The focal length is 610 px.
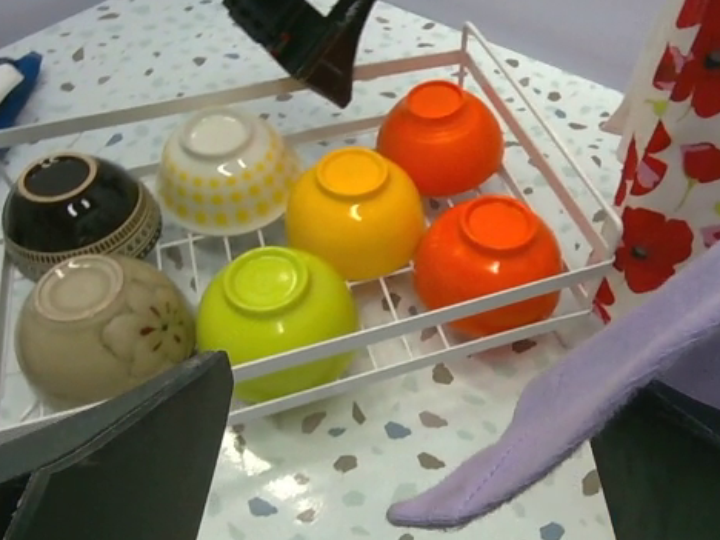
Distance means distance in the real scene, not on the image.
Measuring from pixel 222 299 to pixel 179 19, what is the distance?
558mm

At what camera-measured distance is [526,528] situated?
0.373 m

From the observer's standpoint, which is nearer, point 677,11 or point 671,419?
point 671,419

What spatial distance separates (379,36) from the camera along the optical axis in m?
0.761

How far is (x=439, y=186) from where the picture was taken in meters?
0.490

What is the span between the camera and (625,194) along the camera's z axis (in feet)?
1.167

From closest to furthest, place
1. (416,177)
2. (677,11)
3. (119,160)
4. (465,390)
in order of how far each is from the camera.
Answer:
(677,11), (465,390), (416,177), (119,160)

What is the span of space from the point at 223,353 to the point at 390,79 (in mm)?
603

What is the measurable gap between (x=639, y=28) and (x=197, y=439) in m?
0.688

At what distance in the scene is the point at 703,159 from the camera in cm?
31.9

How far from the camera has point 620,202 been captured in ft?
1.184

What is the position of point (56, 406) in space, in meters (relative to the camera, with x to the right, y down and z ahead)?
(-0.188, 0.085, 0.385)

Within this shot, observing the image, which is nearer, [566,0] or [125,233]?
[125,233]

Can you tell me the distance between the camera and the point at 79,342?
365 millimetres

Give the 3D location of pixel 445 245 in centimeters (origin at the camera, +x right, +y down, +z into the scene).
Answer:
(5.9, -1.7, 41.2)

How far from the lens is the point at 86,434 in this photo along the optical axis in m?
0.093

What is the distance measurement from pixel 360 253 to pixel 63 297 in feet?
0.624

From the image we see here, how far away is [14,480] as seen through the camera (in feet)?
0.238

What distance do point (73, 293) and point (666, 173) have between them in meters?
0.356

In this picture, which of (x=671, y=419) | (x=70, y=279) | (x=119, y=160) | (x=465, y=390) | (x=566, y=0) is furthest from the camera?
(x=566, y=0)

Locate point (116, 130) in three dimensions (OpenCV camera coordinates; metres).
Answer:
(-0.252, -0.145, 0.652)

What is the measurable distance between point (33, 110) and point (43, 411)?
38.7cm
